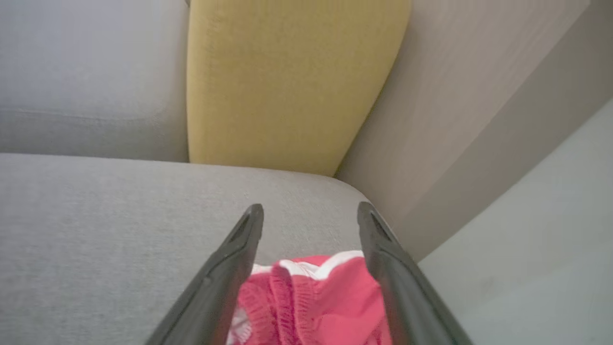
the beige wall panel near (469, 120) observed depth: 311 mm
the spot at pixel (443, 199)/the garment near (311, 302) closer to camera: The garment near (311, 302)
estimated depth of the spot at pixel (156, 149): 414 mm
the spot at pixel (51, 180) depth estimate: 223 mm
distance to the spot at pixel (407, 93) minus distance to the spot at pixel (326, 300): 224 mm
